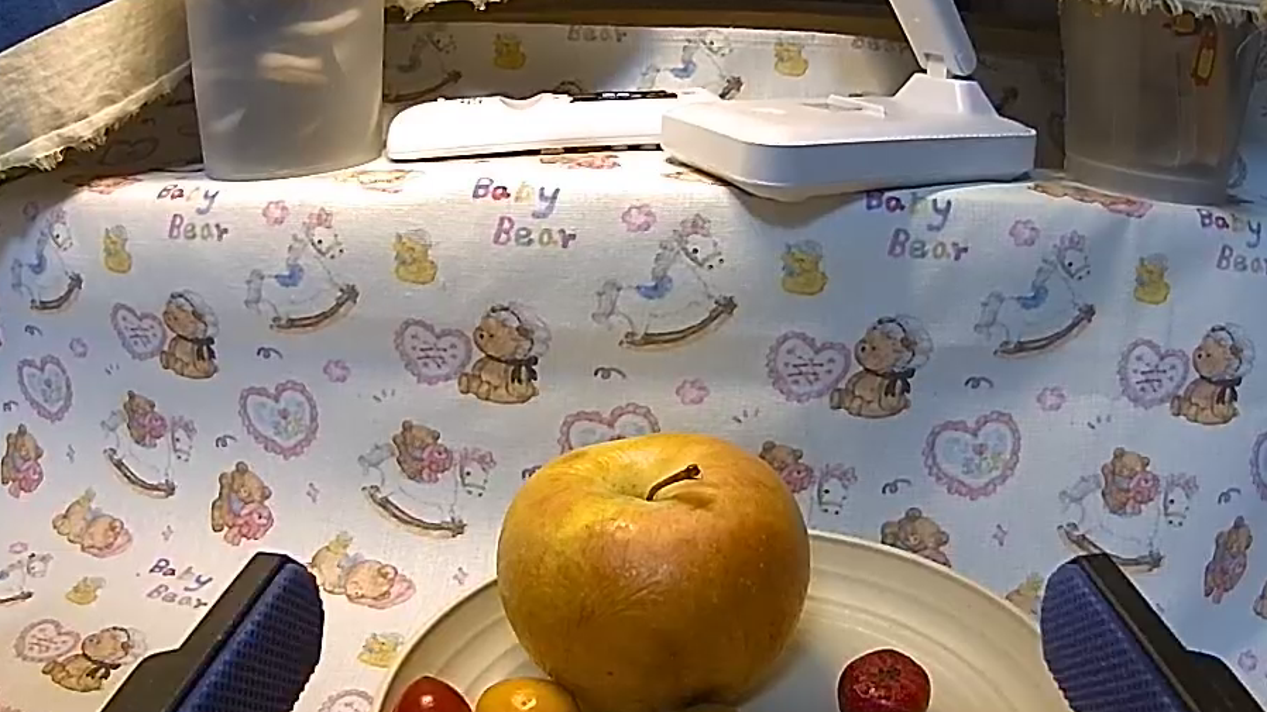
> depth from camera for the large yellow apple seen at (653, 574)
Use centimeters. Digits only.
20.2
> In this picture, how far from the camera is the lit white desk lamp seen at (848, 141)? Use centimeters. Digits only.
26.9
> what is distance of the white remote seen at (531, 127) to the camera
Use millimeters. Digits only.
333
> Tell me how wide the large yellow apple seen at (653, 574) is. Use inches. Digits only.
3.3
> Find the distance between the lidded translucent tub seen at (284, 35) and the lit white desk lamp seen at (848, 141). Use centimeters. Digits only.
20.9
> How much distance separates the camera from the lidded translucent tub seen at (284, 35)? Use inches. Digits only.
11.4
